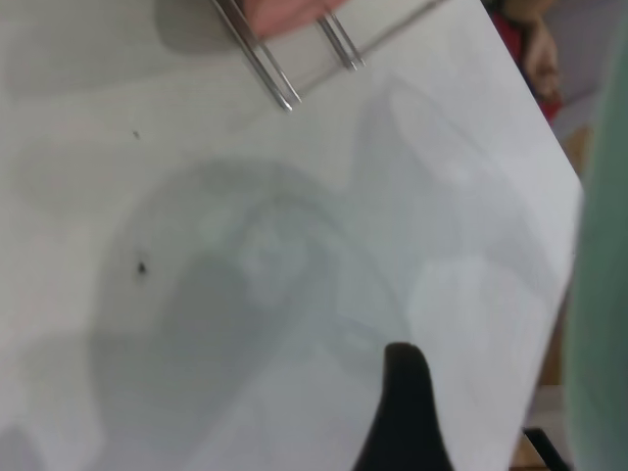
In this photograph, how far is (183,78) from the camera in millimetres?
320

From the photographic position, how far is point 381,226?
40.7cm

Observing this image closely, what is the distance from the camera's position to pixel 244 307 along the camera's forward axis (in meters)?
0.305

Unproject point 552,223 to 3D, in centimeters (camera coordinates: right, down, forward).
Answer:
(23.4, -1.2, 61.4)

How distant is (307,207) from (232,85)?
0.261 feet

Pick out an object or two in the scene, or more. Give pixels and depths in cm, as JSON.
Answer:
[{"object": "plate rack", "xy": [261, 61], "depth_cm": 36.9}]

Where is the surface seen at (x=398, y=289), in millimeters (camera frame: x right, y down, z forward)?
(55, 35, 402)

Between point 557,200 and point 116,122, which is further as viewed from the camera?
point 557,200

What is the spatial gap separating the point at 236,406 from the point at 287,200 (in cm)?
11.8

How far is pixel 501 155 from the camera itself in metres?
0.574

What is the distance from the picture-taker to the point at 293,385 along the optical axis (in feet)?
1.027

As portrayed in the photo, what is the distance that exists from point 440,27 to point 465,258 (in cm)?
21.8

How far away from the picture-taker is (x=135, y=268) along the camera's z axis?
0.880 ft

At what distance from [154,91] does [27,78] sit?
61 millimetres

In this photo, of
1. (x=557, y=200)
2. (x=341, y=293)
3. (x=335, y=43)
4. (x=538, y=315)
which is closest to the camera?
(x=341, y=293)

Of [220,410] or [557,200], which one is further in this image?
[557,200]

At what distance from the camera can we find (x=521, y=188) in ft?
1.917

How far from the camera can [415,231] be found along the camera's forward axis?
435 mm
